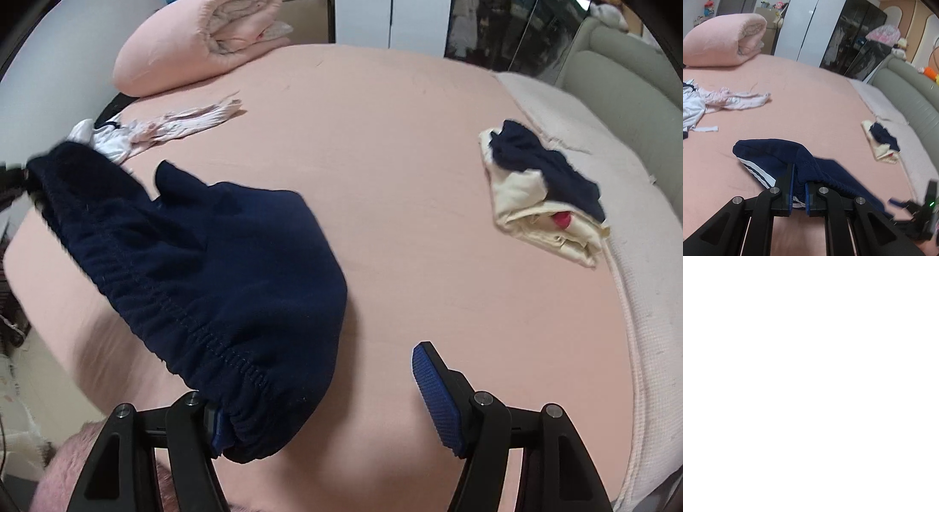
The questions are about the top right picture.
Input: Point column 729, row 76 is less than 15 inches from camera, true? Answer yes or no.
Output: No
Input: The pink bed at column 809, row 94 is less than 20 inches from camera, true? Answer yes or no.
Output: No
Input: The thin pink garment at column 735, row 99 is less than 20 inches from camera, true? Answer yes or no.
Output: Yes
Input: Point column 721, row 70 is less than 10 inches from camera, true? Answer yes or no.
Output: No
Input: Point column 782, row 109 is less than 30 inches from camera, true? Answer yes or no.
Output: Yes
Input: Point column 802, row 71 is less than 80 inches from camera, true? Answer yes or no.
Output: Yes
